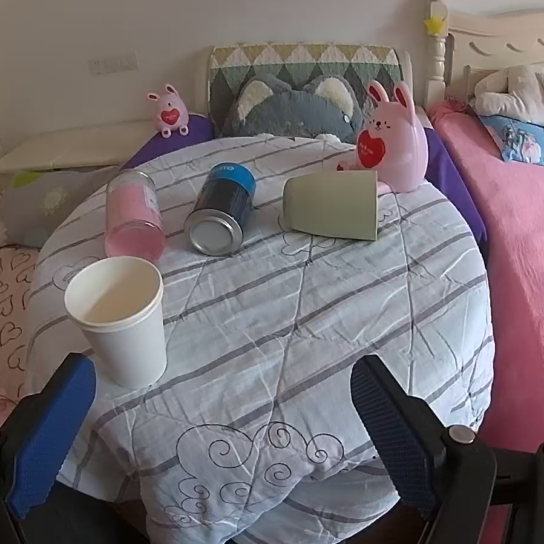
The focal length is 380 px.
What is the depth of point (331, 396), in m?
0.257
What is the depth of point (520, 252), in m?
0.536
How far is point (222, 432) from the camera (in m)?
0.253
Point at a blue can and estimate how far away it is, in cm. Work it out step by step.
Location: (216, 221)
Endpoints: (195, 202), (248, 216)
Size in the image = √((248 - 195)² + (216 - 202)²) = 55 px
Actual size ≈ 5.8 cm
Distance = focal length × actual size / size in the image = 380 × 5.8 / 55 = 40.1 cm
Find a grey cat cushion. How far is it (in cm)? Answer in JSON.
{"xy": [266, 107], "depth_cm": 103.8}
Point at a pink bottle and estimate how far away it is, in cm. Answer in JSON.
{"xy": [135, 232], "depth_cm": 37.9}
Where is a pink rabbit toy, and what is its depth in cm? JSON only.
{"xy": [391, 145], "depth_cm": 42.5}
